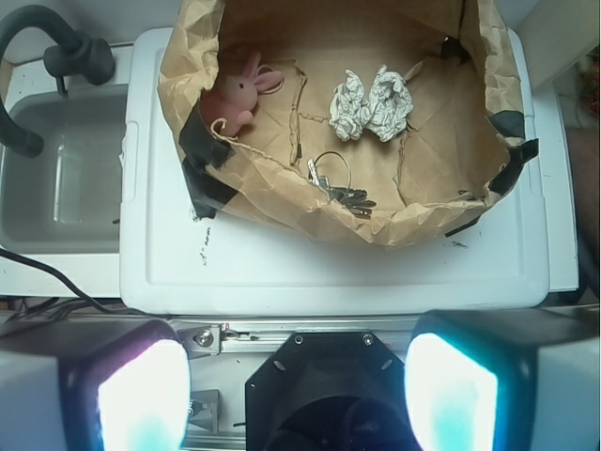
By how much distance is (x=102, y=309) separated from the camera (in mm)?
314

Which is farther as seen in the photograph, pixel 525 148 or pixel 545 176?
pixel 545 176

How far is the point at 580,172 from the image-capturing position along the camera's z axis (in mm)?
289

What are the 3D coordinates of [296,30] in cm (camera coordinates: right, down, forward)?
(1.0, -19.5, 29.5)

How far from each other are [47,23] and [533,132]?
47.3 centimetres

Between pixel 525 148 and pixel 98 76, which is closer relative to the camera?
pixel 525 148

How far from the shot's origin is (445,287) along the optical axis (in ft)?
0.920

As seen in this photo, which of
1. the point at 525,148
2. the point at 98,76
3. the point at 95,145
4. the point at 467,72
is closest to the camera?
the point at 525,148

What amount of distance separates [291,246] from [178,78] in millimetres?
164

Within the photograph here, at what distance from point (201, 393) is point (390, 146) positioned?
29.2 centimetres

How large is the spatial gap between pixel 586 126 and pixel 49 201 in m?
0.635

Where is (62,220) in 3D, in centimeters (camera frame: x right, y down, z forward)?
(-28.4, -1.2, 37.8)

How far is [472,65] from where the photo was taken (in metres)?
0.265

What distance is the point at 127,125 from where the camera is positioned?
30.5 cm

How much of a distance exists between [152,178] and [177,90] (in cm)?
13.6

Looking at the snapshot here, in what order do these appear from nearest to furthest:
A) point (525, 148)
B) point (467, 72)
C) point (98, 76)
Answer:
point (525, 148), point (467, 72), point (98, 76)

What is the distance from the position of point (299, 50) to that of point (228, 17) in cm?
7.9

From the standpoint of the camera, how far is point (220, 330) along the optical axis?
281 millimetres

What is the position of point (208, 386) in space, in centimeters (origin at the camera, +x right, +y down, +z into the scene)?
(-7.1, 14.5, 28.0)

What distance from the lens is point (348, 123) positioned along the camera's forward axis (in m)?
0.271

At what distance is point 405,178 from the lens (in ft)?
0.963

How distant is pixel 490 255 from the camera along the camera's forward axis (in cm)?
28.3

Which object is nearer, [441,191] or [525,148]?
[525,148]
